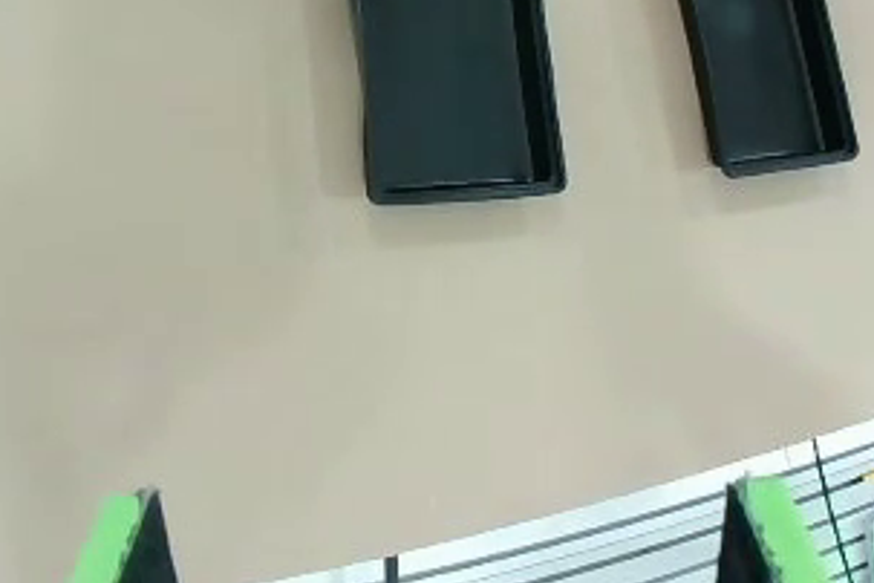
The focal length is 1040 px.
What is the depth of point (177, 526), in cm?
59.7
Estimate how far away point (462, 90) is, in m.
0.707
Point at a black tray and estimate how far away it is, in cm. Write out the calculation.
Location: (460, 128)
Edges: (361, 66), (547, 49)
Apparent size = sqrt((547 - 361)^2 + (66 - 49)^2) = 187 px
Physical size ≈ 12.9 cm
Distance from the camera = focal length * physical size / apparent size = 1040 * 12.9 / 187 = 71.7 cm
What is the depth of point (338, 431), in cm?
64.3
